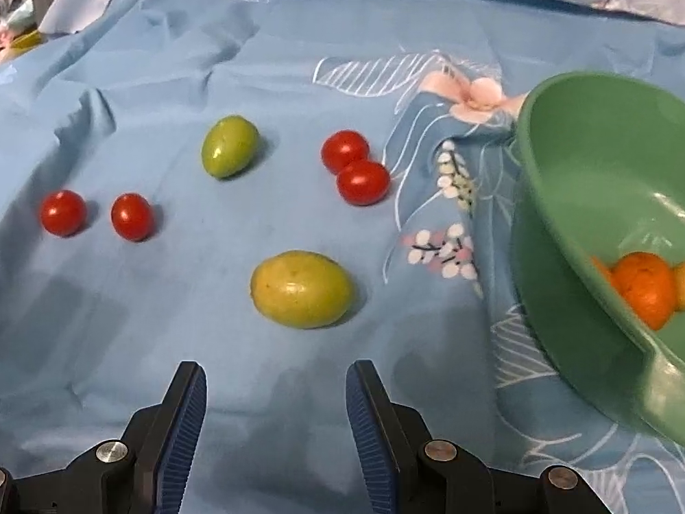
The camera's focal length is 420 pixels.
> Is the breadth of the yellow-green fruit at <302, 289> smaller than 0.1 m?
Yes.
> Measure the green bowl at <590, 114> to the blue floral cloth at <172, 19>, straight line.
I get 0.439 m.
